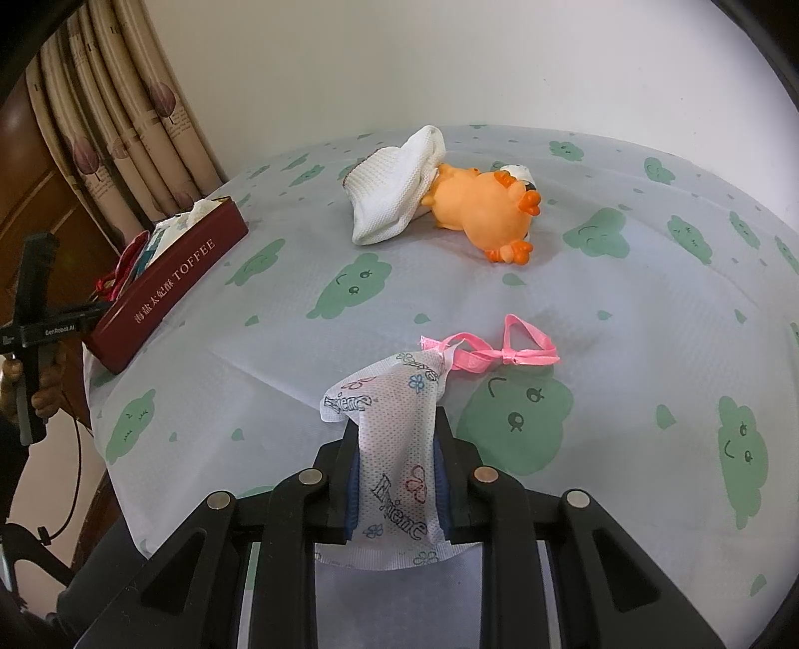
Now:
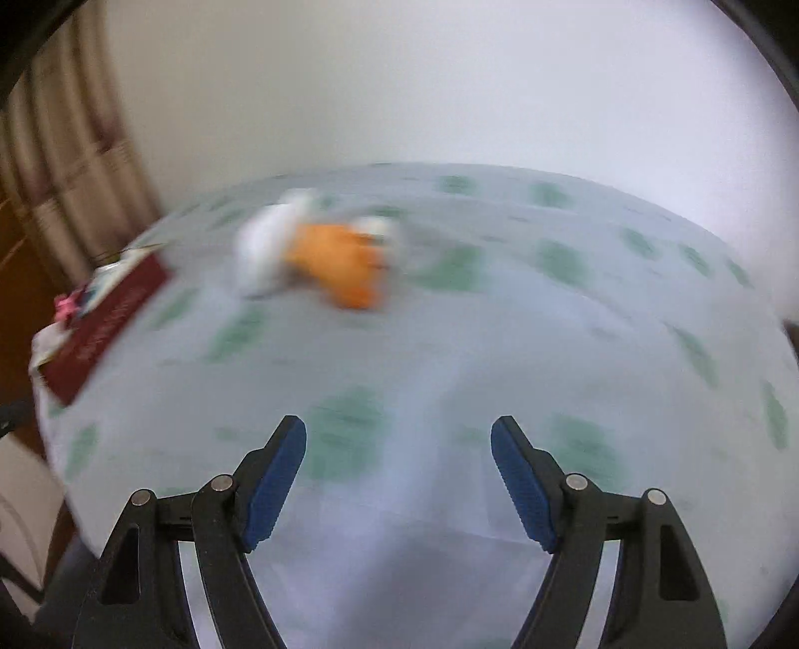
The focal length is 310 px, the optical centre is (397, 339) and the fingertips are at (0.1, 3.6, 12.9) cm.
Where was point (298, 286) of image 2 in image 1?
[424, 237]
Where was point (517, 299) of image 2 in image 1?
[666, 270]
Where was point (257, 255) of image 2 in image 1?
[383, 197]
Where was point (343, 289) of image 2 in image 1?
[492, 238]
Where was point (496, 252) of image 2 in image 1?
[631, 220]
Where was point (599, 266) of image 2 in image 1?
[721, 248]
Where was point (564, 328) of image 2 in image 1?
[712, 306]
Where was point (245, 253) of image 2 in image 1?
[364, 195]
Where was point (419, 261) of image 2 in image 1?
[556, 220]
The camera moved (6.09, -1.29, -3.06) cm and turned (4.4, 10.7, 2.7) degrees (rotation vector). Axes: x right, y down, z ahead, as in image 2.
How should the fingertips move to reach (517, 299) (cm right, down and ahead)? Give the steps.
In image 1: (666, 270)
Lens distortion: too large to triangulate
Depth ~ 20.9 cm
Right of the camera ~ 8.6 cm
Down from the camera ~ -2.8 cm
From the fingertips = (right, down, depth) - fingertips = (8.6, -2.8, 20.9) - (0.1, 3.6, 12.9) = (8.5, -6.4, 8.0) cm
Would the fingertips close on that exact spot? no
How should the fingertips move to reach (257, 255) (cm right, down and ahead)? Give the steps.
In image 1: (383, 197)
Lens distortion: too large to triangulate
Depth ~ 22.4 cm
Right of the camera ~ -11.2 cm
Down from the camera ~ -6.7 cm
From the fingertips = (right, down, depth) - fingertips = (-11.2, -6.7, 22.4) - (0.1, 3.6, 12.9) = (-11.3, -10.3, 9.5) cm
Would the fingertips close on that exact spot? no
